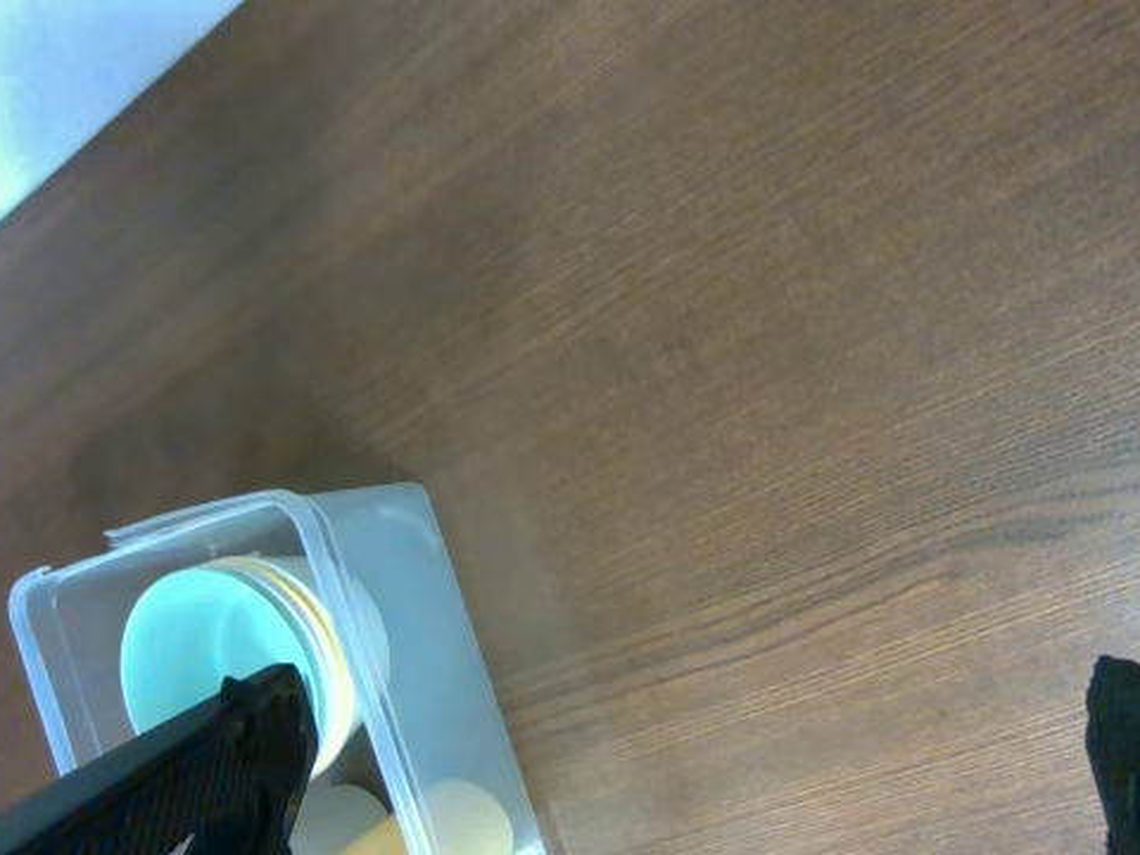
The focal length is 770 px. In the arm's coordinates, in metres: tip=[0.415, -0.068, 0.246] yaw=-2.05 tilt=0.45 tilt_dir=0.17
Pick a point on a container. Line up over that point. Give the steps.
Container: at (433, 739)
Where the gripper would land: (849, 465)
Offset right in the image ≈ -0.174 m
Offset up in the image ≈ -0.123 m
Image right, in the arm's axes = (cos(yaw), sin(yaw)) = (cos(-2.05), sin(-2.05)) = (-0.461, -0.887)
Image up, in the arm's axes = (-sin(yaw), cos(yaw)) = (0.887, -0.461)
Move = offset right × image right + offset up × image up = -0.174 × (-0.461, -0.887) + (-0.123) × (0.887, -0.461) = (-0.029, 0.211) m
Target = tip + move = (0.415, -0.068) + (-0.029, 0.211) = (0.386, 0.143) m
Distance to move = √((-0.029)² + 0.211²) = 0.213 m
Lined up before the move (within 0.02 m)? 0.213 ≥ 0.02, so no
